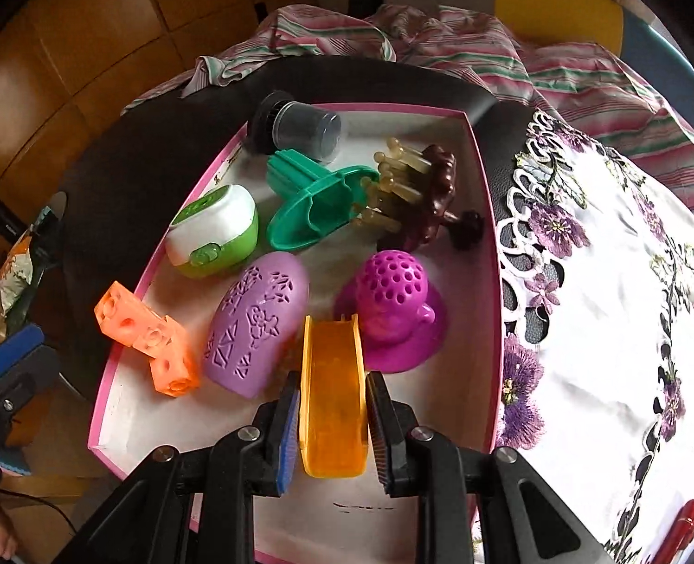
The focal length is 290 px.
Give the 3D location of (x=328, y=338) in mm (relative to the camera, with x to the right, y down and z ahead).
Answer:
(-8, 23, 116)

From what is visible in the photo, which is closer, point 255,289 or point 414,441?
point 414,441

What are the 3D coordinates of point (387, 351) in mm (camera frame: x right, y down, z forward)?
(20, 33, 132)

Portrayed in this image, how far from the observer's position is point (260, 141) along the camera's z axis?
0.20 metres

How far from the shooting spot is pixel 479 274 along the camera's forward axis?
134mm

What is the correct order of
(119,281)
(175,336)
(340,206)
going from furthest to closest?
(119,281) > (340,206) > (175,336)

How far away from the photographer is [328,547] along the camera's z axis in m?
0.09

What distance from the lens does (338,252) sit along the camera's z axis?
0.17 meters

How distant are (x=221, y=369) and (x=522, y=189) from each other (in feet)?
0.77

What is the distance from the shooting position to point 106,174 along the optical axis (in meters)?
0.32

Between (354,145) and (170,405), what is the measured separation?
0.23 metres

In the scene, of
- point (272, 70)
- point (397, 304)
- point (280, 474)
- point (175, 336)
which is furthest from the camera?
point (272, 70)

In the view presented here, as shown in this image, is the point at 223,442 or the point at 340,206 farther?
the point at 340,206

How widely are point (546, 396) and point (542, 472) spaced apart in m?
0.04

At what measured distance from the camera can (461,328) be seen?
13.4 centimetres

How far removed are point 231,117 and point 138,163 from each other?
150mm

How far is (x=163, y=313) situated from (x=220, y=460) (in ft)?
0.42

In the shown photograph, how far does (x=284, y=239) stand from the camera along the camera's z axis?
0.503 ft

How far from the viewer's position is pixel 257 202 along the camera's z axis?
0.20 m

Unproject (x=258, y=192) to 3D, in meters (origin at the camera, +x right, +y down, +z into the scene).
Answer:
(-0.066, -0.069, 0.202)

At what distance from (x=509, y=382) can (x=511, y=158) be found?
0.19 m

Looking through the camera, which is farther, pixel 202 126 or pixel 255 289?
pixel 202 126

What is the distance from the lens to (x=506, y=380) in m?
0.12
